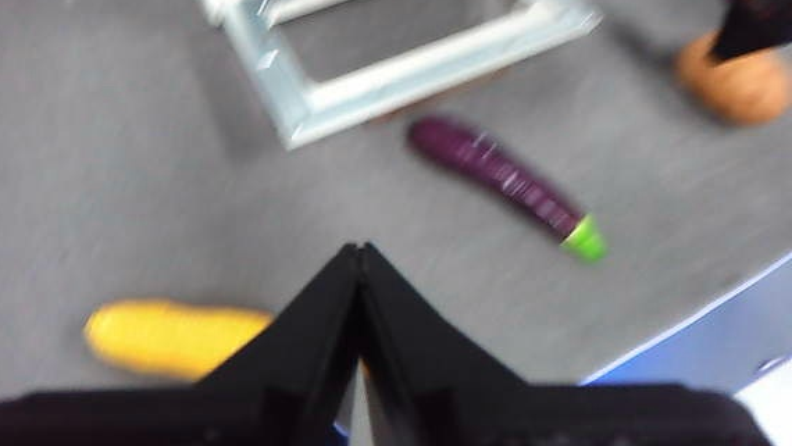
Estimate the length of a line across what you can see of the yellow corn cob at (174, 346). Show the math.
Physical size ~ 4.4 cm
Opposite edges: (171, 375), (179, 305)
Size in pixels = sqrt((179 - 171)**2 + (375 - 305)**2) = 70 px
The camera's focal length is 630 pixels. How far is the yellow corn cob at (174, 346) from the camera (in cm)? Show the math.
Depth = focal length * physical size / size in pixels = 630 * 4.4 / 70 = 39.6 cm
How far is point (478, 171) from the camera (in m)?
0.493
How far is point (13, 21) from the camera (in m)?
0.591
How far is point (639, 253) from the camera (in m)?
0.488
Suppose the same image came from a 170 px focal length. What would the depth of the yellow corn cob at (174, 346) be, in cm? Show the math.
Depth = focal length * physical size / size in pixels = 170 * 4.4 / 70 = 10.7 cm
